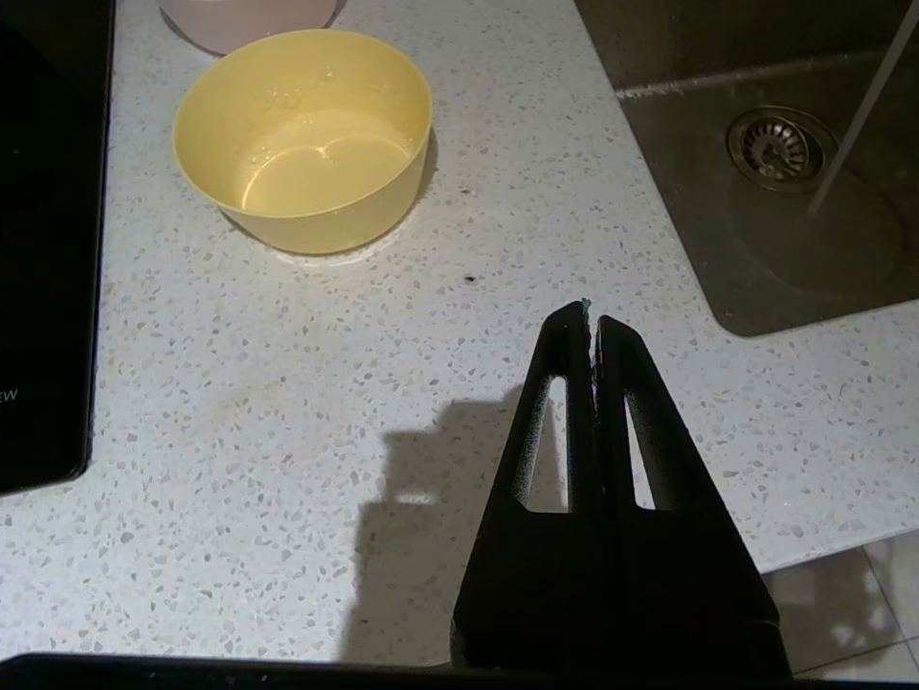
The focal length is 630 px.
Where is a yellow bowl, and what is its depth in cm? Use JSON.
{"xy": [304, 111], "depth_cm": 35.8}
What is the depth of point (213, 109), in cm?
33.1
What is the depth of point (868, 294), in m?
0.592
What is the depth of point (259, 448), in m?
0.270
